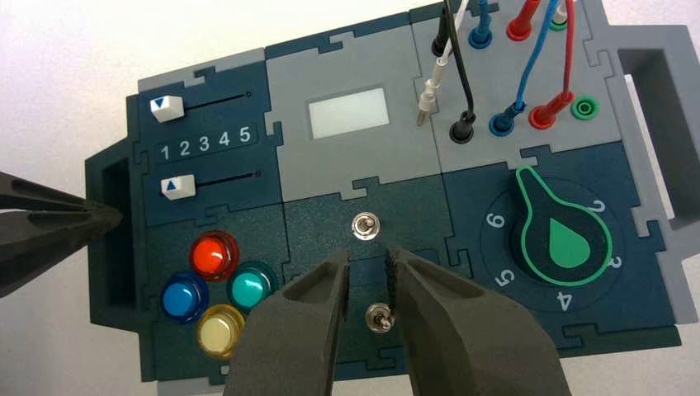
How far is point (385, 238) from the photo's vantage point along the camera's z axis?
8.57 inches

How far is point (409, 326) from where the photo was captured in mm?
115

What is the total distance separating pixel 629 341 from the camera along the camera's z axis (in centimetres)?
18.7

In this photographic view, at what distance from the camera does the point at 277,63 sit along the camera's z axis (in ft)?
0.811

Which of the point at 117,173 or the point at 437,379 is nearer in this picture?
the point at 437,379

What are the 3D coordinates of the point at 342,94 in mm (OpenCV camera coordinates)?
(-3, -68, 235)

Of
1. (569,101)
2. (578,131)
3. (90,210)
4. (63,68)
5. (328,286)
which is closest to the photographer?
(328,286)

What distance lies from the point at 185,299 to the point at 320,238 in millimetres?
97

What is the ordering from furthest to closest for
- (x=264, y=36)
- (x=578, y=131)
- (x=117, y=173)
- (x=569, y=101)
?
(x=264, y=36) → (x=117, y=173) → (x=578, y=131) → (x=569, y=101)

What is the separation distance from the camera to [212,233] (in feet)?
0.776

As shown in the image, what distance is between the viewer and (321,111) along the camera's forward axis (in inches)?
9.31

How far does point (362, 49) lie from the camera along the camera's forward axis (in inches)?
9.33

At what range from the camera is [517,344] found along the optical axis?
0.233 feet

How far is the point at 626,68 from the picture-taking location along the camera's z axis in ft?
0.718

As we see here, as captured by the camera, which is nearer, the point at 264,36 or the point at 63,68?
the point at 264,36

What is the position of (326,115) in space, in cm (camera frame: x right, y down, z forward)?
(-1.4, -5.5, 23.6)

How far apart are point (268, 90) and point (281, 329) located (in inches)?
8.05

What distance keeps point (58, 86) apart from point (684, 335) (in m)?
0.640

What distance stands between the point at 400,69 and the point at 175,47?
0.899 ft

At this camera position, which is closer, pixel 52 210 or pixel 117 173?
pixel 52 210

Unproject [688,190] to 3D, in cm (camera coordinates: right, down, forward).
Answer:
(19.3, -0.3, 19.7)

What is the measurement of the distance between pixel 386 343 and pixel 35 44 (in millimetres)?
512

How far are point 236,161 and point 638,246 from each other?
0.248 m
